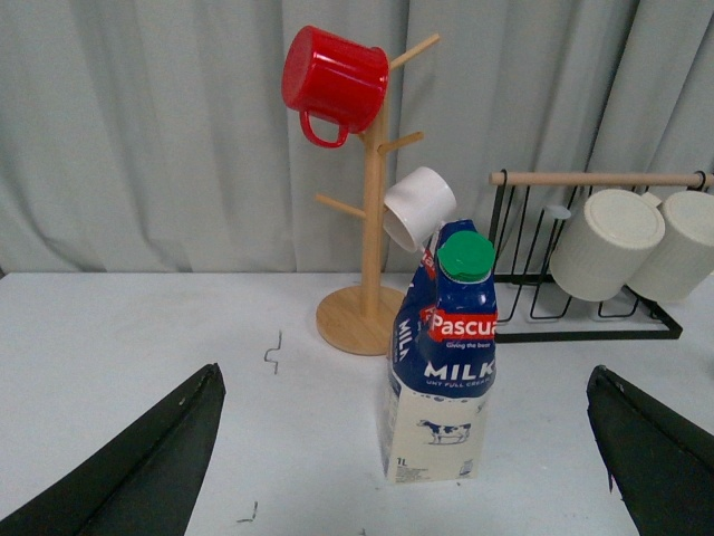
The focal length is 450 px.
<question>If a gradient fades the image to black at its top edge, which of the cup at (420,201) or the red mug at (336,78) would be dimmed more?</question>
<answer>The red mug.</answer>
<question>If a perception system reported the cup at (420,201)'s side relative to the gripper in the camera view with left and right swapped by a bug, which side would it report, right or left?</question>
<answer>Left.</answer>
